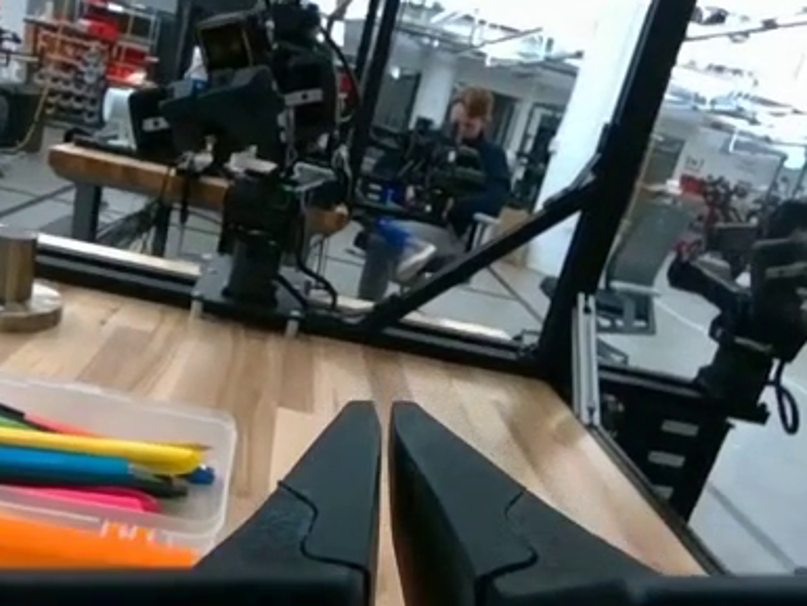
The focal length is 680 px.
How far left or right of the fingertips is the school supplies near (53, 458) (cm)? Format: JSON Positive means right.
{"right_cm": -17.3}
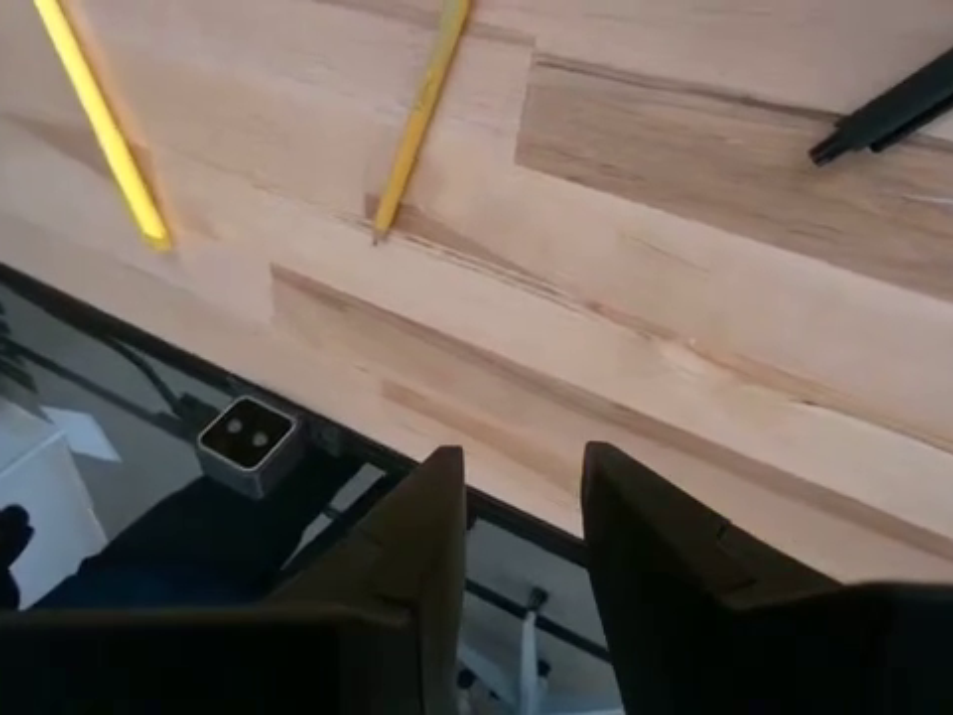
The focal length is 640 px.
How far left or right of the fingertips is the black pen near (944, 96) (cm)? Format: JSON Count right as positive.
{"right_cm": 11.5}
